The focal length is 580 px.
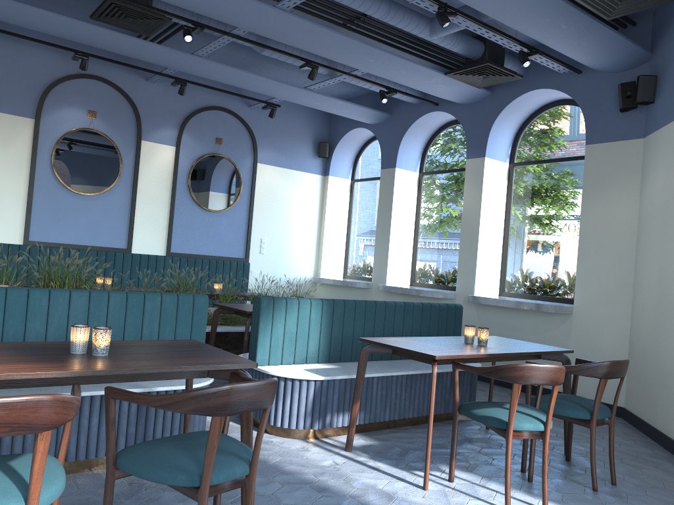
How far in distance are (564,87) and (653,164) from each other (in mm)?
1476

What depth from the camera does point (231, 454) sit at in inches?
87.2

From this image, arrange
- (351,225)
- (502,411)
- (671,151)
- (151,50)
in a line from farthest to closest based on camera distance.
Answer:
(351,225) > (151,50) > (671,151) > (502,411)

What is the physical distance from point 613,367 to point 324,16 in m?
4.48

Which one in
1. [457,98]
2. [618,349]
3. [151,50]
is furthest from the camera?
[457,98]

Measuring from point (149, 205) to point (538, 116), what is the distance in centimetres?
519

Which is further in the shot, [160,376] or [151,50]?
[151,50]

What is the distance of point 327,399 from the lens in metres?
4.08

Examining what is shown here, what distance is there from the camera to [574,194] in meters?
6.67

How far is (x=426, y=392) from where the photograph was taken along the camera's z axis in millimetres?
4663

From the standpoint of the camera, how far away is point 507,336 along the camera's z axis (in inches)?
261

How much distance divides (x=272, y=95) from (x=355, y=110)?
3.98 feet

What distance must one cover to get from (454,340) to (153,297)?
6.89 feet

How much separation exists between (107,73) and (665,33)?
639 centimetres

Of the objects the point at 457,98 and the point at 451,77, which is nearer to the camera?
the point at 451,77

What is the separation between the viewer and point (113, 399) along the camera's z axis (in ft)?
6.97

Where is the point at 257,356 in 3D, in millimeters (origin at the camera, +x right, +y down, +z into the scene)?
(-569, 748, 4185)

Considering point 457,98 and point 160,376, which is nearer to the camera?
point 160,376

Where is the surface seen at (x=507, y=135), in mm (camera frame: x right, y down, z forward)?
(2114, -1460, 7253)

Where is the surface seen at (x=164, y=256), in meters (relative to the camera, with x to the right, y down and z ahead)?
(-2.39, 0.06, 8.08)

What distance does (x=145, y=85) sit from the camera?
7879mm

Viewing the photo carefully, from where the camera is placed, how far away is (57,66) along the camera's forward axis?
722 cm

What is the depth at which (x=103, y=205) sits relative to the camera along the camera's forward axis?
299 inches
